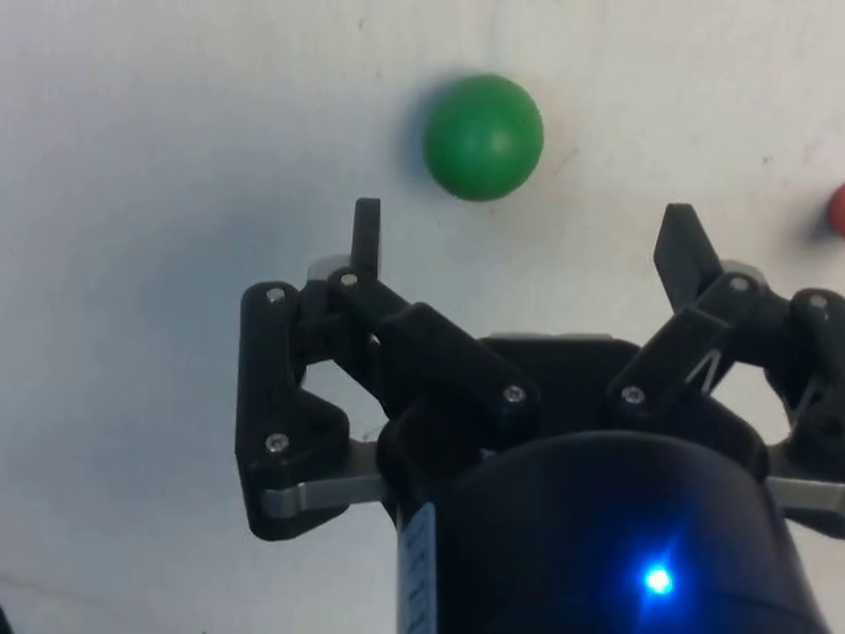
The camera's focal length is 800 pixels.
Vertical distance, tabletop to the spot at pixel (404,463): 20.0 centimeters.
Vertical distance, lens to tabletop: 29.0 centimeters.
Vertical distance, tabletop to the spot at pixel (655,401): 19.7 centimeters.
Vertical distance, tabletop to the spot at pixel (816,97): 0.0 centimeters.
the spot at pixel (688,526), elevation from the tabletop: 22.4 centimeters.
